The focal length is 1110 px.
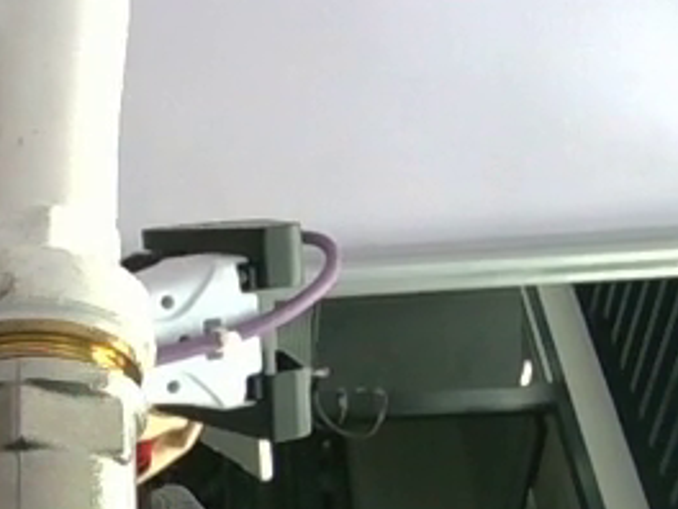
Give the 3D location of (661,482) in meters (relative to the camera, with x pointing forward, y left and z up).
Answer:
(4.627, -1.195, -0.884)

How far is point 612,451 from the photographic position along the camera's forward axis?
4.718m

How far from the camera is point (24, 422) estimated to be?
0.117 metres

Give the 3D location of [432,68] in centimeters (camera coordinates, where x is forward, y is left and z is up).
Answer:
(91.0, -6.4, 14.0)

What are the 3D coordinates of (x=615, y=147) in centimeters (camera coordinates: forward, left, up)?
(98.0, -20.9, 8.2)

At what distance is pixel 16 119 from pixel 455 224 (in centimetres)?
87.7

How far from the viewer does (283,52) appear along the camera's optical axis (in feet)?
2.893

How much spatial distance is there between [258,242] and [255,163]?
0.478 metres

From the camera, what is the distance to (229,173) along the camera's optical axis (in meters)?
0.946

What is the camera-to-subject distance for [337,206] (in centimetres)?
98.2

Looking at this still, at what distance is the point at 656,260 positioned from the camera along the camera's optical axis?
104.1 centimetres

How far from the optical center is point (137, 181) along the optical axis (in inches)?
36.96

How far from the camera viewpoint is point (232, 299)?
0.447 meters

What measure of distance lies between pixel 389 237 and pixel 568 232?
0.150m

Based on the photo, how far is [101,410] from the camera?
0.122 meters

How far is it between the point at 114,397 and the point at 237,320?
0.326 metres

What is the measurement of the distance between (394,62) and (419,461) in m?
4.029
